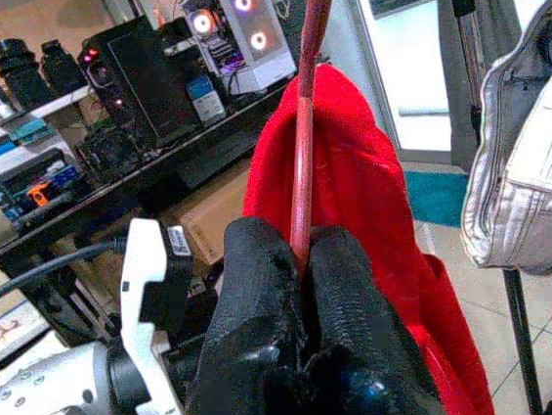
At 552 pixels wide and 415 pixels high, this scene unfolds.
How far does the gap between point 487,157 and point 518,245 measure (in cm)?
14.1

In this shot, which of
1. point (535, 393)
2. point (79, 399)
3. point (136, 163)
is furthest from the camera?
point (136, 163)

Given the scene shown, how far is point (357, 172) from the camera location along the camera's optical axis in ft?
0.41

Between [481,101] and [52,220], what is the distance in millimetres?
1186

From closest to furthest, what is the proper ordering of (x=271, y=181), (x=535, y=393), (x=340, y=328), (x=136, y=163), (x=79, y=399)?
(x=340, y=328), (x=271, y=181), (x=79, y=399), (x=535, y=393), (x=136, y=163)

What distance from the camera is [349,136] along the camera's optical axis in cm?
12.0

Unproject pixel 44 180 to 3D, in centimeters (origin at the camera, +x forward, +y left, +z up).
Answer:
(137.1, 83.2, 9.6)

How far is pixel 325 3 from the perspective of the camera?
0.264 feet

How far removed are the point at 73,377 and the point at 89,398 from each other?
14mm

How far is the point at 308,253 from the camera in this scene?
8.3 cm

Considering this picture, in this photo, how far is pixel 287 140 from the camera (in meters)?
0.12

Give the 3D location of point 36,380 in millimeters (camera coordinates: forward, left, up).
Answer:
(202, 126, -91)

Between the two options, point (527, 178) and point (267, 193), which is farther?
point (527, 178)

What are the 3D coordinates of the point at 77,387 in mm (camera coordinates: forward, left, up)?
(198, 102, -93)

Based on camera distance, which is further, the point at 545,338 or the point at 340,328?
the point at 545,338

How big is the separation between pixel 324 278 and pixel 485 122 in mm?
537

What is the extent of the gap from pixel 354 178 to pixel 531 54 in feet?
1.68

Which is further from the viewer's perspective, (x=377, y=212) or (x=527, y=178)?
(x=527, y=178)

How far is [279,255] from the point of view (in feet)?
0.24

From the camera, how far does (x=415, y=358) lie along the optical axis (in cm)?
6.1

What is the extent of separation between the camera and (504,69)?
502 millimetres

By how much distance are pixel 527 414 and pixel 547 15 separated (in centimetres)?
81.7

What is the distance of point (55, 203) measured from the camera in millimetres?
1255
